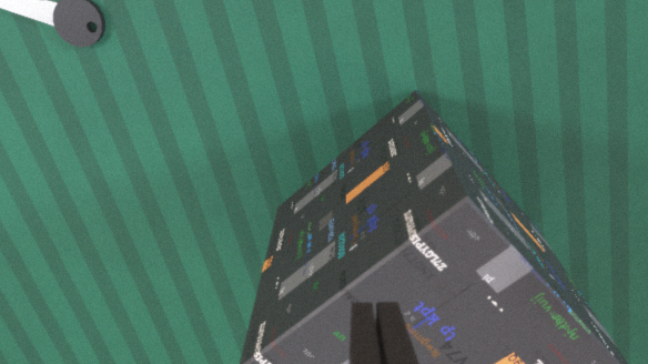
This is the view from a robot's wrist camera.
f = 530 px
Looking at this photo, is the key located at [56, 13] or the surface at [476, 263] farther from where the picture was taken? the key located at [56, 13]
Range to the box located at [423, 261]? 12.8 centimetres
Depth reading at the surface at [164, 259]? 24.4 centimetres
